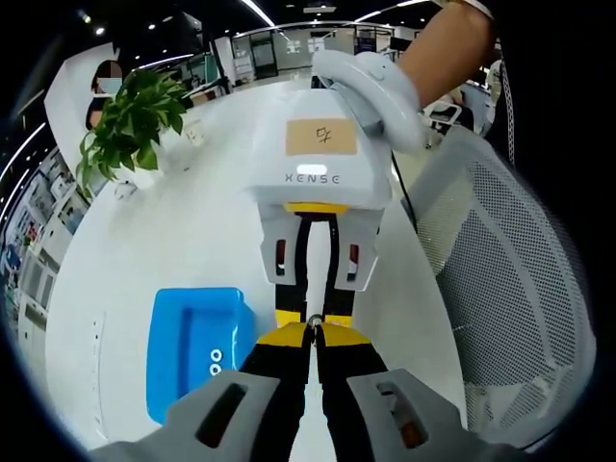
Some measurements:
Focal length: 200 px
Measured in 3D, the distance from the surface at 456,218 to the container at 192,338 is 392 mm.
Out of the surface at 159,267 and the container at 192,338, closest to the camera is the container at 192,338.
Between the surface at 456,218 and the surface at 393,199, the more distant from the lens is the surface at 393,199.
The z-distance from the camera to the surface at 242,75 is 4062 mm.
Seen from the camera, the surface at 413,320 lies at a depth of 195 mm.
